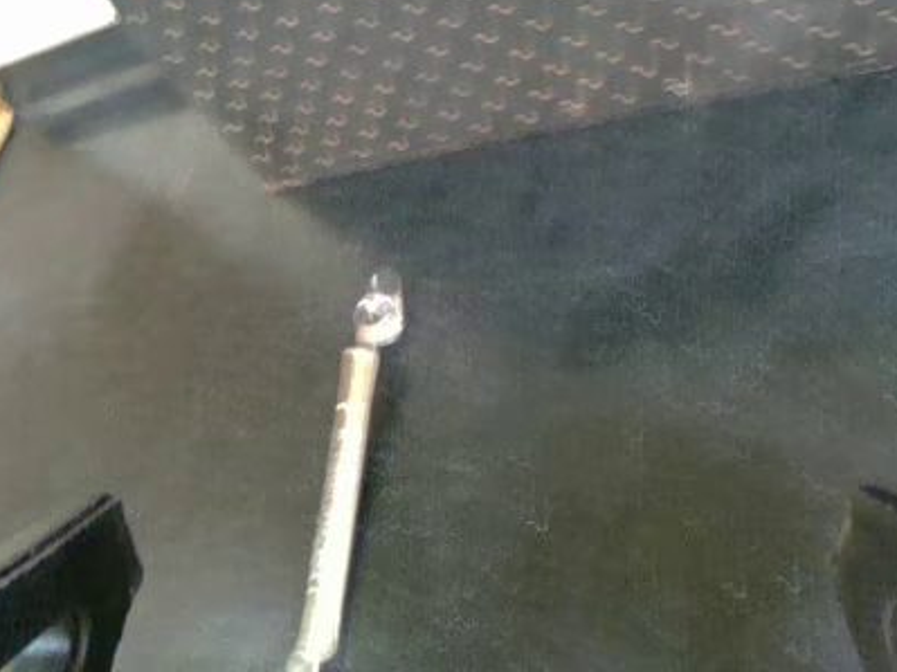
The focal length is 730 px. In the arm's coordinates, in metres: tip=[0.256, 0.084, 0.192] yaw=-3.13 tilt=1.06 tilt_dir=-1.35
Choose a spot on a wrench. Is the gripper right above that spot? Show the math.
Wrench: at (342, 475)
Going straight down, the gripper lands at: (694, 657)
Error right in the image ≈ -0.146 m
Error up in the image ≈ 0.072 m
Image right, in the arm's axes = (cos(yaw), sin(yaw)) = (cos(-3.13), sin(-3.13)) = (-1.000, -0.012)
Image up, in the arm's axes = (-sin(yaw), cos(yaw)) = (0.012, -1.000)
Move = error right × image right + error up × image up = -0.146 × (-1.000, -0.012) + 0.072 × (0.012, -1.000) = (0.147, -0.070) m
Target = tip + move = (0.256, 0.084) + (0.147, -0.070) = (0.403, 0.014) m
Length of the move = √(0.147² + (-0.070)²) = 0.163 m
Lined up (within 0.02 m)? 0.163 ≥ 0.02, so no
